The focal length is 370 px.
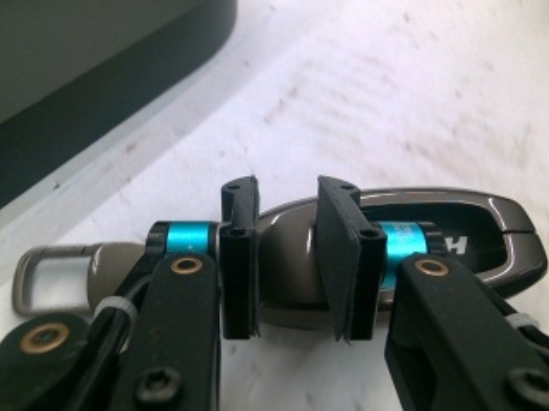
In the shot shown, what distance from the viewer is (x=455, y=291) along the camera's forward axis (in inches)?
2.65

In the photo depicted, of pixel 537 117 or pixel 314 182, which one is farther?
pixel 537 117

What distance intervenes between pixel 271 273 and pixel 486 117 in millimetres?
138

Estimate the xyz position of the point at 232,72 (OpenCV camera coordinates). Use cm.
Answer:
(-2.0, -6.2, 17.3)

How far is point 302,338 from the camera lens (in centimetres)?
10.6

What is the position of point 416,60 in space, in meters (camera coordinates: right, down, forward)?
(0.072, -0.074, 0.193)

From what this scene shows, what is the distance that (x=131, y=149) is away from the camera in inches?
5.62

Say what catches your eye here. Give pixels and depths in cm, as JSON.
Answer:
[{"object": "fob", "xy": [294, 257], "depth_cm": 10.4}]

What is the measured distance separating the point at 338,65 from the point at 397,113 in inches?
1.51

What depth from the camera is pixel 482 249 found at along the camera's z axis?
11.5cm

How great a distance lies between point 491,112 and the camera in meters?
0.179

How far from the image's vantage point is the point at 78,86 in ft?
0.396

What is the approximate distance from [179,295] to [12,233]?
0.297 ft

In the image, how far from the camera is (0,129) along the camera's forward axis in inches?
4.18

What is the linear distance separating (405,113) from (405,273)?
4.61 inches

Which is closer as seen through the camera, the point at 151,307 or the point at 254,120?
the point at 151,307

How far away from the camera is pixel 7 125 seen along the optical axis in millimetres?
108
